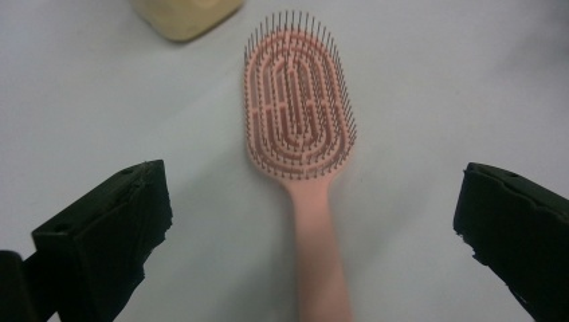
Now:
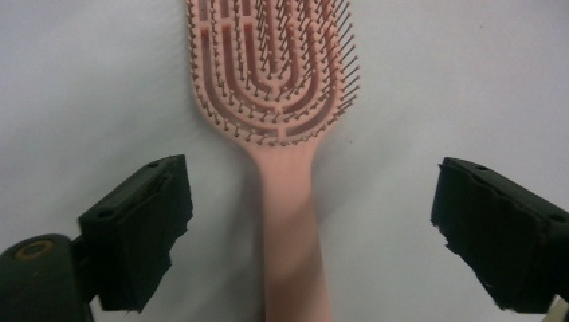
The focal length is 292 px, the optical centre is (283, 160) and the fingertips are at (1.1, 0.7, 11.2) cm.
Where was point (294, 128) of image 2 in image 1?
[315, 168]
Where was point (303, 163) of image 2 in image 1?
[322, 190]
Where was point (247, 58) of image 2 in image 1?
[282, 127]
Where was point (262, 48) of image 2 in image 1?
[292, 120]
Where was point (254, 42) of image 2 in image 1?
[286, 117]
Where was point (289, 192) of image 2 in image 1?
[312, 211]
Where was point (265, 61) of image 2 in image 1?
[293, 127]
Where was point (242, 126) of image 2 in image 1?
[279, 168]
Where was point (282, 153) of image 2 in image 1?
[306, 184]
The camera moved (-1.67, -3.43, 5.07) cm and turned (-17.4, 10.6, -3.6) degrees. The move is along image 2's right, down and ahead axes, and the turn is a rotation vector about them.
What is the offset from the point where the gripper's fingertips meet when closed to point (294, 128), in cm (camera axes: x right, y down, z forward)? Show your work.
Match in image 1: (315, 168)
Lens distortion: small
Corrected for the turn = (315, 168) rotated by (17.4, -10.6, 3.6) degrees = (263, 77)
Shift in y = 77 - 128 = -51 px
Pixels from centre = 77 - 160 = -83 px
Depth = (focal length * move down - pixels from centre * move ahead) / shift = (292 * (-3.43) - (-83) * 5.07) / (-51) = (-1001.56 - (-420.81)) / (-51) = -580.75 / (-51) = 11.4 cm
Right of the camera = (x - centre x) * depth / focal length = (294 - 283) * 11.4 / 292 = 0.4 cm
Down from the camera = (y - centre y) * depth / focal length = (128 - 160) * 11.4 / 292 = -1.2 cm
From the fingertips = (right, down, depth) - fingertips = (0.4, -1.2, 11.4) - (1.1, 0.7, 11.2) = (-0.7, -1.9, 0.2) cm
Would the fingertips close on that exact spot? maybe
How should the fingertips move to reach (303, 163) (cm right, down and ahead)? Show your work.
Match in image 1: (322, 190)
Lens distortion: small
Corrected for the turn = (322, 190) rotated by (17.4, -10.6, 3.6) degrees = (268, 101)
Shift in y = 101 - 163 = -62 px
Pixels from centre = 101 - 160 = -59 px
Depth = (focal length * move down - pixels from centre * move ahead) / shift = (292 * (-3.43) - (-59) * 5.07) / (-62) = (-1001.56 - (-299.13)) / (-62) = -702.43 / (-62) = 11.3 cm
Right of the camera = (x - centre x) * depth / focal length = (303 - 283) * 11.3 / 292 = 0.8 cm
Down from the camera = (y - centre y) * depth / focal length = (163 - 160) * 11.3 / 292 = 0.1 cm
From the fingertips = (right, down, depth) - fingertips = (0.8, 0.1, 11.3) - (1.1, 0.7, 11.2) = (-0.3, -0.6, 0.1) cm
Would the fingertips close on that exact spot? yes
